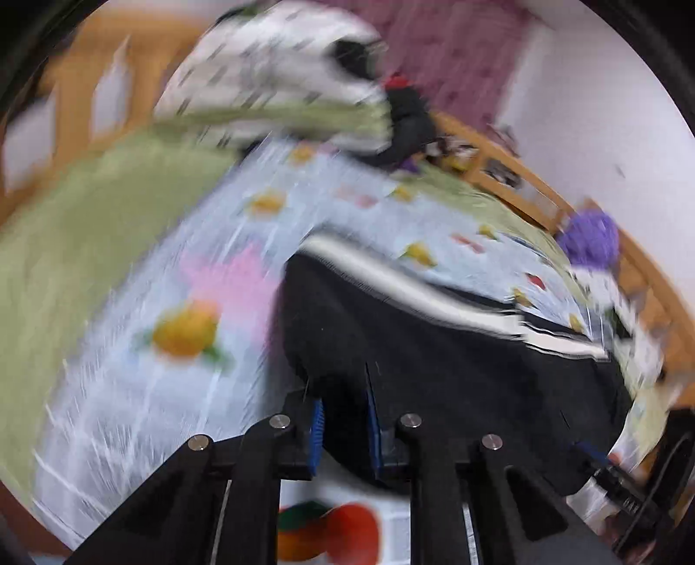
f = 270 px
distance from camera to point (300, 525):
116 mm
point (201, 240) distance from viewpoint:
263 mm
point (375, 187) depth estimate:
534 mm
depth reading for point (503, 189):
1058 mm
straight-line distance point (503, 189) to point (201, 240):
1324 mm
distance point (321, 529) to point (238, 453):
109 mm
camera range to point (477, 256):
473 mm
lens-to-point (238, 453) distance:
63 mm
